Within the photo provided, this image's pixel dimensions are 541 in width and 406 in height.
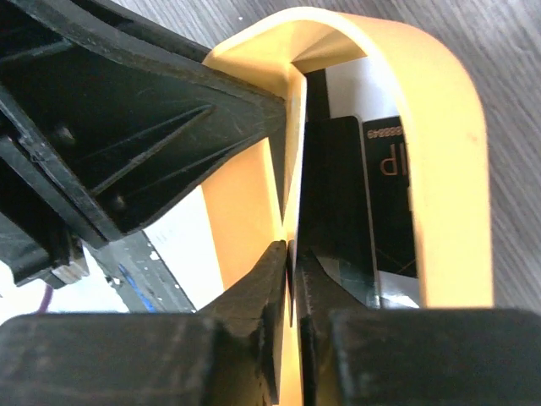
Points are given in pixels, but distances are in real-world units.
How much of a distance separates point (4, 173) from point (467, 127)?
116mm

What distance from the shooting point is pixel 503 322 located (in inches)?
1.28

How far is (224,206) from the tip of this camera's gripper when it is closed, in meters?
0.034

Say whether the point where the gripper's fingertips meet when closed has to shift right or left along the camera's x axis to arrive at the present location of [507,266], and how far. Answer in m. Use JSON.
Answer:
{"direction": "right", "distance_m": 0.079}

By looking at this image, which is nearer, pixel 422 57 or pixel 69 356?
pixel 69 356

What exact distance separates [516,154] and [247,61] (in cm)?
9.3

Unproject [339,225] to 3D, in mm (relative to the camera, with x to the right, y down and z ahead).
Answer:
(27, 9, 143)

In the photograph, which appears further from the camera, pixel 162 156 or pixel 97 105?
pixel 162 156

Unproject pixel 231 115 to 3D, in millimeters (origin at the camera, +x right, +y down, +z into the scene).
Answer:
(-13, -31, 129)

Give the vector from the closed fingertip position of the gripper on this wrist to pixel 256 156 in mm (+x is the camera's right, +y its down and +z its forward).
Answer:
(-14, -40, 12)

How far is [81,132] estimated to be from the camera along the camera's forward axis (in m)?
0.106

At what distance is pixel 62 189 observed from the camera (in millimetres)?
102

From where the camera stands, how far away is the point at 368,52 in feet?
0.261

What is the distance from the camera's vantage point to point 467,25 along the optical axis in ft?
0.352

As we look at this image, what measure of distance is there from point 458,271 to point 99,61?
0.342ft

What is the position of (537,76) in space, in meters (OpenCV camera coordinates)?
(0.078, -0.037, 0.101)

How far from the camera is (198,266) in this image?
10.14 inches

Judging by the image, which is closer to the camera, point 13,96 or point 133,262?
point 13,96

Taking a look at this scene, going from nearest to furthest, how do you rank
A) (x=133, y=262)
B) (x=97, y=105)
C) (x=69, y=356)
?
(x=69, y=356)
(x=97, y=105)
(x=133, y=262)

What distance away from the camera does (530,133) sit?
10.8cm

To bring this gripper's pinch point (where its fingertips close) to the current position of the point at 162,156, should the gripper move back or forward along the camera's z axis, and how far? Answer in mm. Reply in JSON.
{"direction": "back", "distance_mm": 23}

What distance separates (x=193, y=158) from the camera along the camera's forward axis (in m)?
0.134

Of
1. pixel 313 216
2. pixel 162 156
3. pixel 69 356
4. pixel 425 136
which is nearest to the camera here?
pixel 69 356

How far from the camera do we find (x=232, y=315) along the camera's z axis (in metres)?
0.078

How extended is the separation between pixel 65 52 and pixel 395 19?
9.8cm

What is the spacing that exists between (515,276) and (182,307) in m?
0.238

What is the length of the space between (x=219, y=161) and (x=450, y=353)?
0.115 meters
